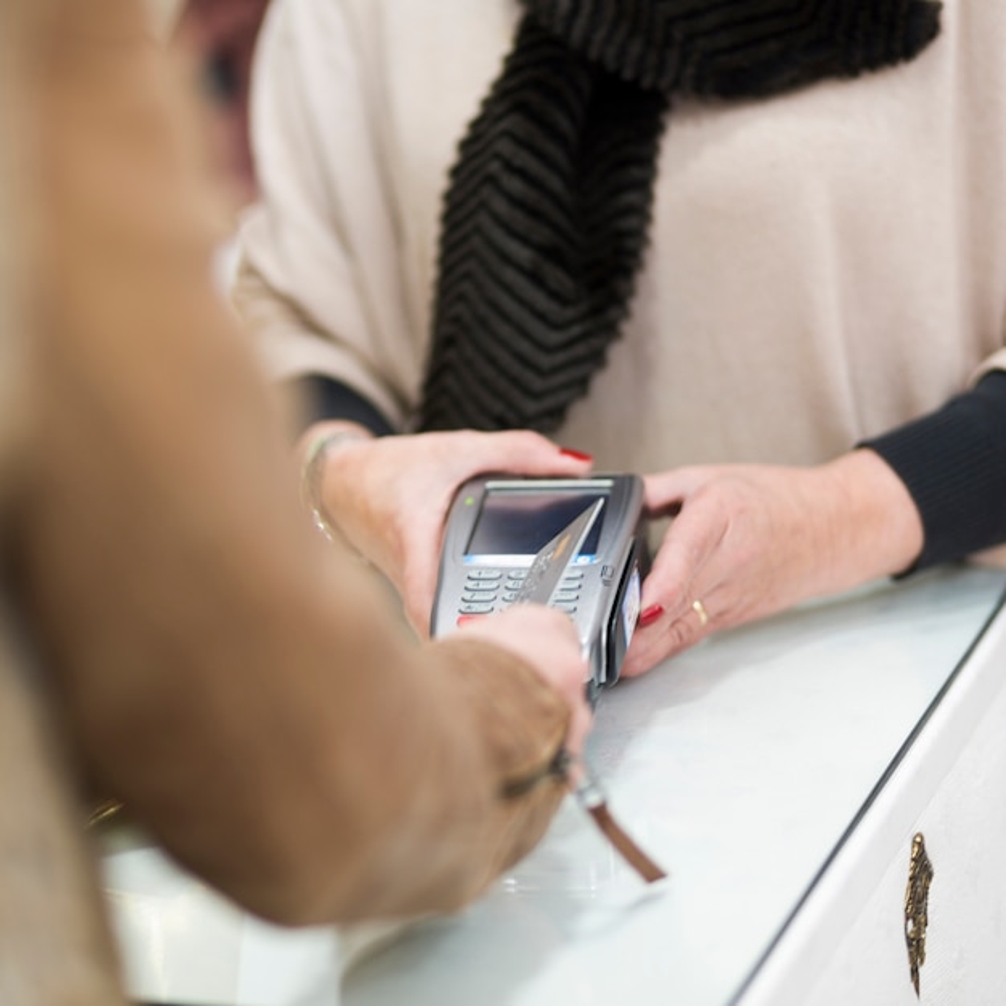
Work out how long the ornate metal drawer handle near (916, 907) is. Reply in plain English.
Maybe 6.9 centimeters.
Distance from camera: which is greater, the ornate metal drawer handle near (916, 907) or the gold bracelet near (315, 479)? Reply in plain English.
The gold bracelet, by depth.
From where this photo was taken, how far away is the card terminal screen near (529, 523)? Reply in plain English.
Somewhere near 90.7 centimeters.
